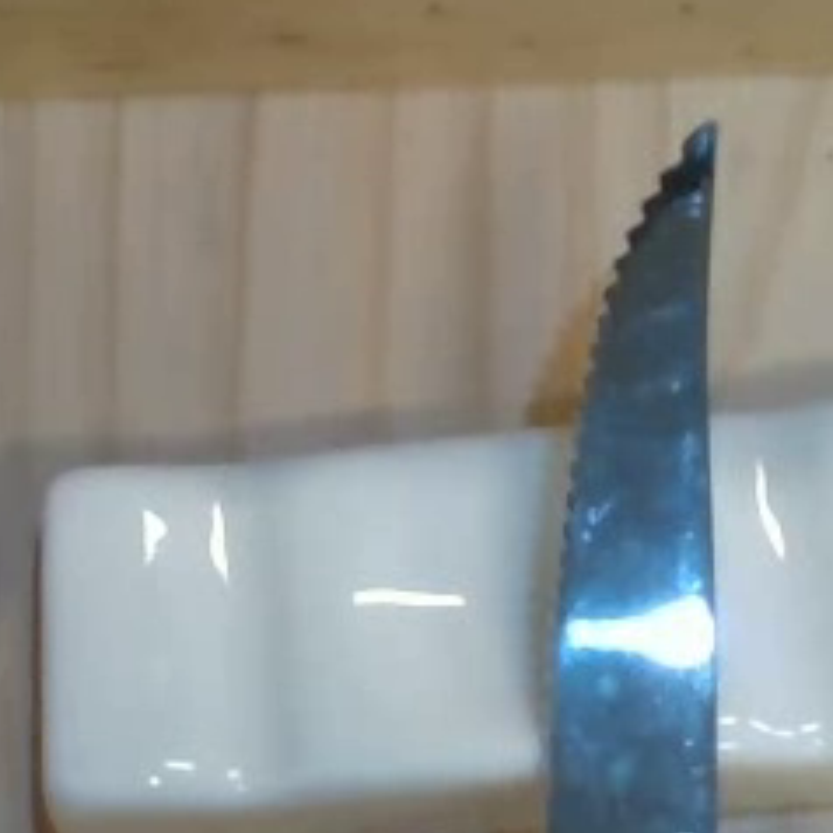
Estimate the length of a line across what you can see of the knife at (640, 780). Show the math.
Physical size ≈ 1.7 cm
Endpoints: (551, 780), (715, 780)
Size in pixels = 715 − 551 = 164 px
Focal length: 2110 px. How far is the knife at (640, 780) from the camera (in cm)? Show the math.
Distance = focal length × physical size ÷ size in pixels = 2110 × 1.7 ÷ 164 = 21.9 cm
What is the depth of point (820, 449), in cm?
23.0
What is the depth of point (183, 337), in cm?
25.9
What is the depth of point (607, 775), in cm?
22.4
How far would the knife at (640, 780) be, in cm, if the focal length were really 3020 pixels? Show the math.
Distance = focal length × physical size ÷ size in pixels = 3020 × 1.7 ÷ 164 = 31.3 cm
